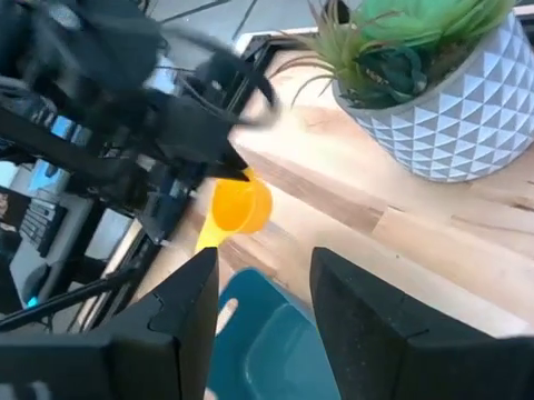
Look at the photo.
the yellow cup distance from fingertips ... 32 centimetres.
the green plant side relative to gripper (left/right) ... Right.
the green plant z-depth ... 24 centimetres.
